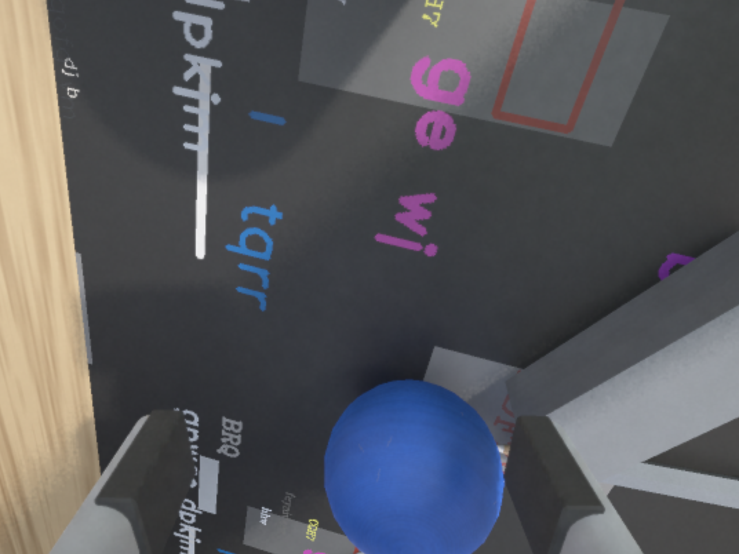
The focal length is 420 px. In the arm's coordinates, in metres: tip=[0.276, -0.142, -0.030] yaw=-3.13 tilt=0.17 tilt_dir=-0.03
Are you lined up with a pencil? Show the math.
Pencil: at (698, 485)
Spot straight below the gripper: (375, 339)
Error right in the picture ≈ 0.113 m
Error up in the picture ≈ -0.038 m
Picture right, in the arm's axes = (cos(yaw), sin(yaw)) = (cos(-3.13), sin(-3.13)) = (-1.000, -0.012)
Picture up, in the arm's axes = (-sin(yaw), cos(yaw)) = (0.012, -1.000)
Move = error right · picture right + error up · picture up = 0.113 · (-1.000, -0.012) + (-0.038) · (0.012, -1.000) = (-0.113, 0.037) m
Target = tip + move = (0.276, -0.142) + (-0.113, 0.037) = (0.163, -0.105) m
Length of the move = √((-0.113)² + 0.037²) = 0.119 m
Lined up (within 0.02 m)? 0.119 ≥ 0.02, so no
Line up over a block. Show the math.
Block: at (670, 358)
Spot straight below the gripper: (375, 339)
Error right in the picture ≈ 0.079 m
Error up in the picture ≈ 0.019 m, after correcting for the viewing angle (in raw pixels, the point is below the landing spot)
Picture right, in the arm's axes = (cos(yaw), sin(yaw)) = (cos(-3.13), sin(-3.13)) = (-1.000, -0.012)
Picture up, in the arm's axes = (-sin(yaw), cos(yaw)) = (0.012, -1.000)
Move = error right · picture right + error up · picture up = 0.079 · (-1.000, -0.012) + 0.019 · (0.012, -1.000) = (-0.079, -0.020) m
Target = tip + move = (0.276, -0.142) + (-0.079, -0.020) = (0.197, -0.162) m
Length of the move = √((-0.079)² + (-0.020)²) = 0.081 m
Lined up before the move (within 0.02 m)? 0.081 ≥ 0.02, so no
